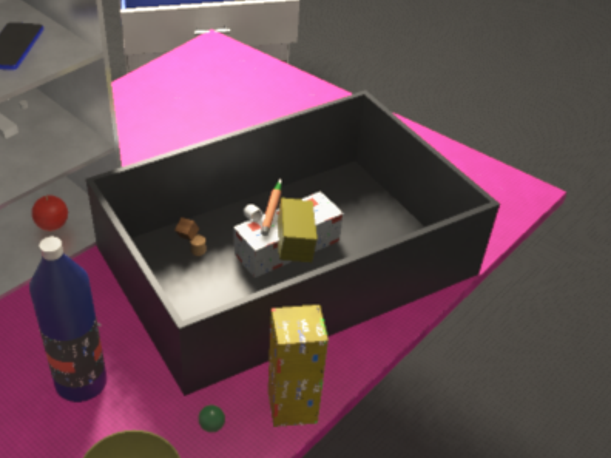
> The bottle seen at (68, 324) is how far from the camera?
1.13 m
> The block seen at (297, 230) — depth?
1.39 m
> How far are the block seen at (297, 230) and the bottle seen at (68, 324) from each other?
0.44 m
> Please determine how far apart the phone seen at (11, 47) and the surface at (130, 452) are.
0.69 m
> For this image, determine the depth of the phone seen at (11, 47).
1.30 m
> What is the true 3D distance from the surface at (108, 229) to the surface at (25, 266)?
0.22 m
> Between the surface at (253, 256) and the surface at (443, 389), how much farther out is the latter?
0.73 m
